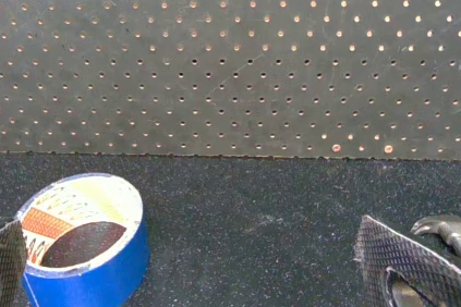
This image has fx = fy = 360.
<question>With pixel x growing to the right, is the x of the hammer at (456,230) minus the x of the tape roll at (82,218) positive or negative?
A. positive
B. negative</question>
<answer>A</answer>
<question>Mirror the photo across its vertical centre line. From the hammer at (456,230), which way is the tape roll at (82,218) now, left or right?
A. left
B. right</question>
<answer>B</answer>
